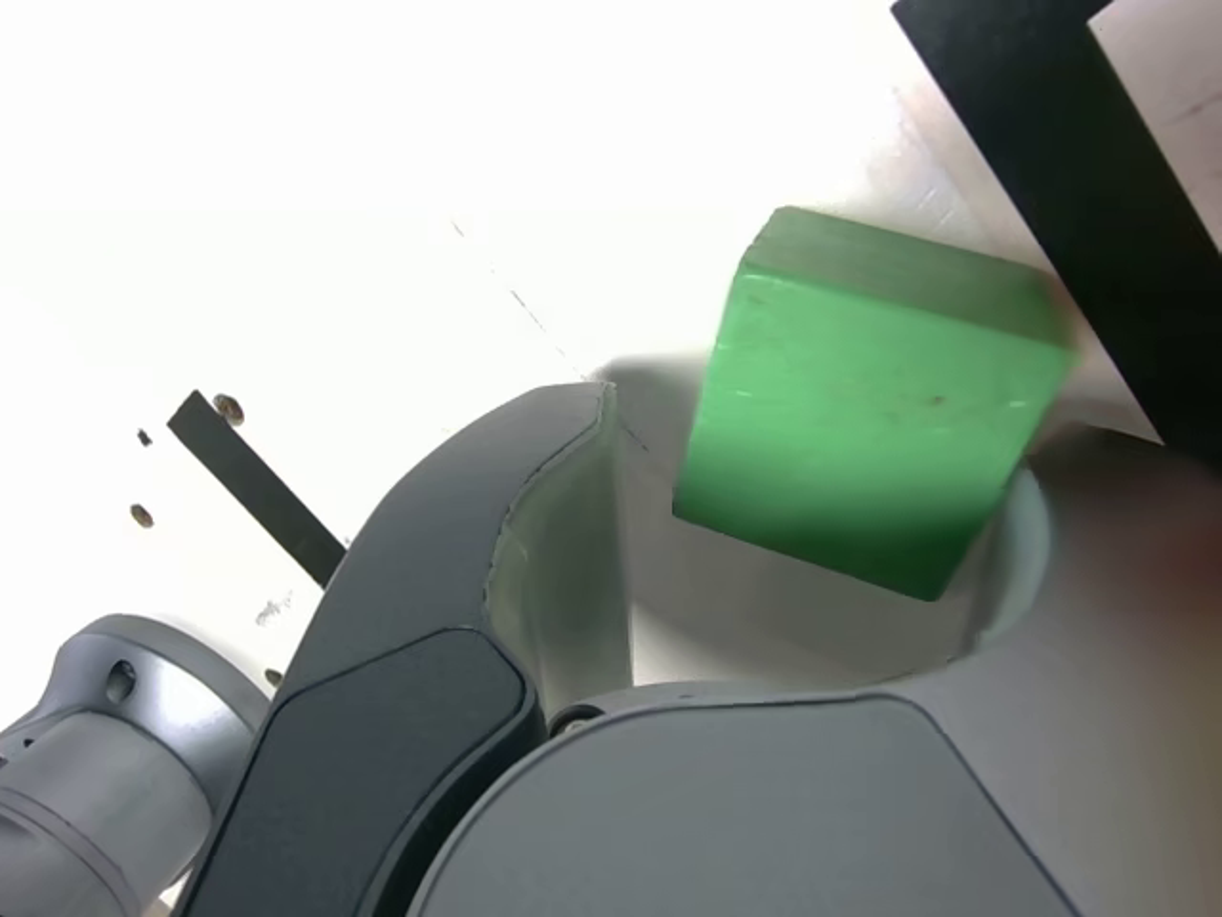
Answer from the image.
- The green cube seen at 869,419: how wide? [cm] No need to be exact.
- Approx. 4 centimetres
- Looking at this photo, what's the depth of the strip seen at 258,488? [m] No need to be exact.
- Approx. 0.20 metres
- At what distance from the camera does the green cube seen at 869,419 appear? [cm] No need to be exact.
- Approx. 10 centimetres
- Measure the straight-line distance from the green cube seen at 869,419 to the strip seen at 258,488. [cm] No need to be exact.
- Approx. 17 centimetres
